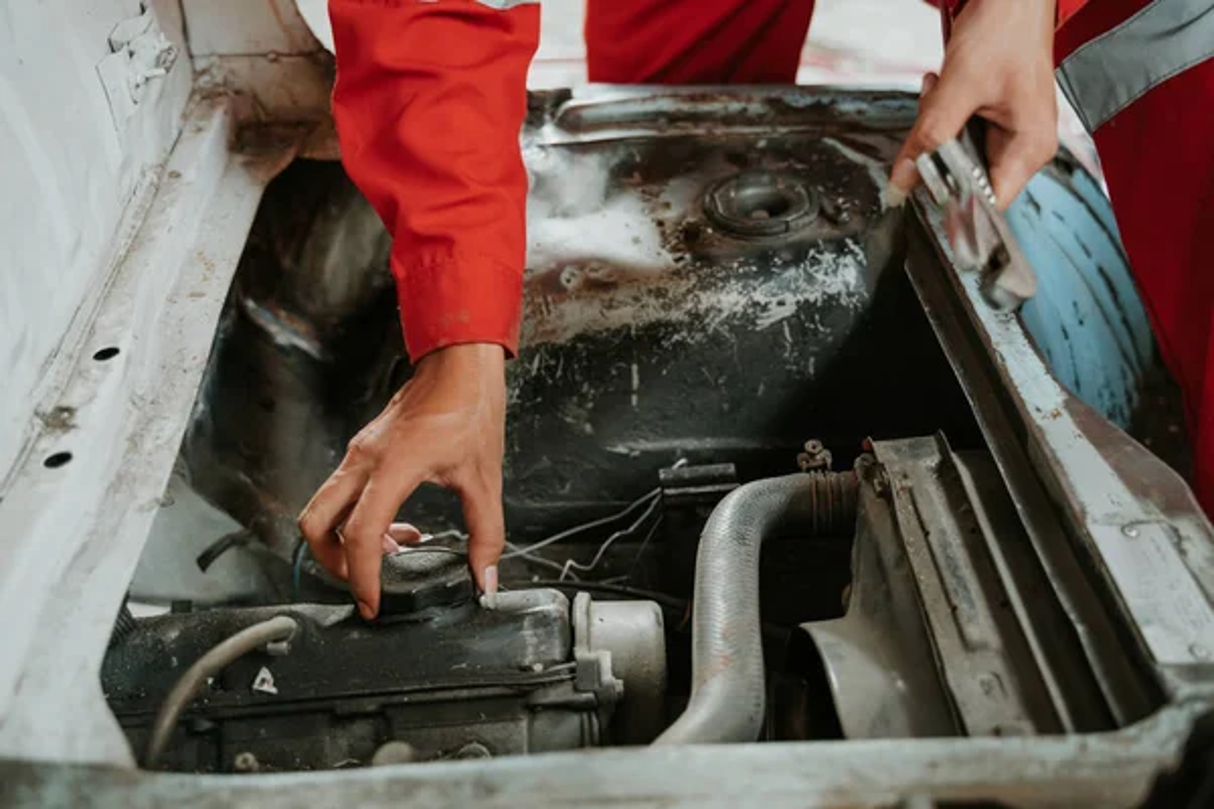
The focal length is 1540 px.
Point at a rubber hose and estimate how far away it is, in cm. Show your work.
Position in the image: (739, 601)
Edge pixels: (695, 743), (788, 476)
Size in pixels = √((788 - 695)² + (743 - 476)²) = 283 px
Physical size ≈ 19.9 cm
Depth = focal length · physical size / size in pixels = 1540 · 19.9 / 283 = 108.3 cm
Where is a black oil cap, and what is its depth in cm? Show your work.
Position in the image: (423, 581)
Edge pixels: (381, 589), (470, 571)
Size in pixels = √((470 - 381)² + (589 - 571)²) = 91 px
Physical size ≈ 6.5 cm
Depth = focal length · physical size / size in pixels = 1540 · 6.5 / 91 = 110.0 cm
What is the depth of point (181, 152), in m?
1.33
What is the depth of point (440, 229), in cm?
117.5
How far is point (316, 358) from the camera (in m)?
1.48
